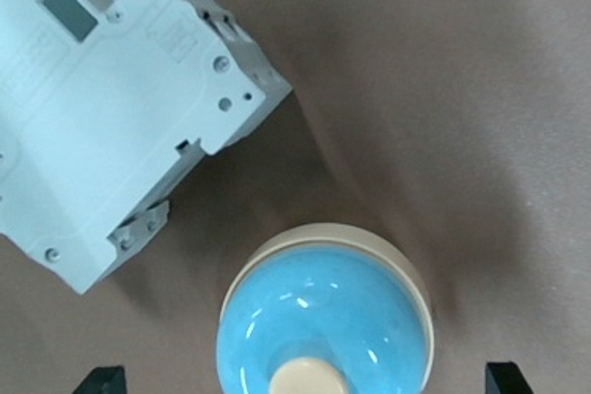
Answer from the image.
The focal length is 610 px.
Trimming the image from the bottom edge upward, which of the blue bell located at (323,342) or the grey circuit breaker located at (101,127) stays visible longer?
the grey circuit breaker

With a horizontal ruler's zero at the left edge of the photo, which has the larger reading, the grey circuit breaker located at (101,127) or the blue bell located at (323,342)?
the blue bell

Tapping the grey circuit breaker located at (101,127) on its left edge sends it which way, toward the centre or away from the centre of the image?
toward the centre

